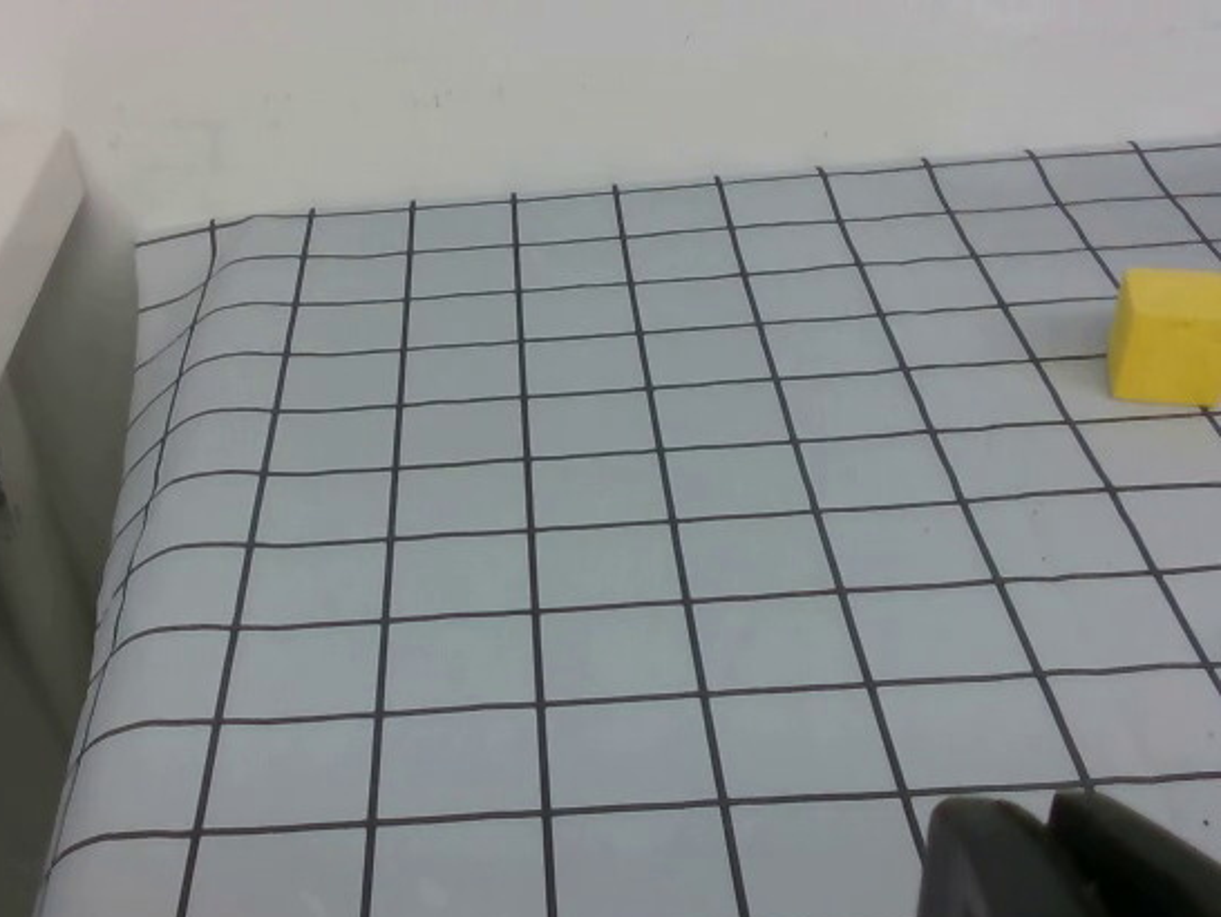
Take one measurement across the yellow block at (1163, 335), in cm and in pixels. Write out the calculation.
Physical size ≈ 5.3 cm
Edge pixels: (1163, 269), (1163, 403)
Size in the image = 403 − 269 = 134 px
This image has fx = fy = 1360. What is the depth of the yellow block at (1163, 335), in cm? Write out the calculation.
Depth = focal length × physical size / size in the image = 1360 × 5.3 / 134 = 53.8 cm
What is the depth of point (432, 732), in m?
0.423
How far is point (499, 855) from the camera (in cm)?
38.6
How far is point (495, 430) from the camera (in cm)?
54.8
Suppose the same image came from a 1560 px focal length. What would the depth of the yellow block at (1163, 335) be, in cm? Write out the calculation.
Depth = focal length × physical size / size in the image = 1560 × 5.3 / 134 = 61.7 cm
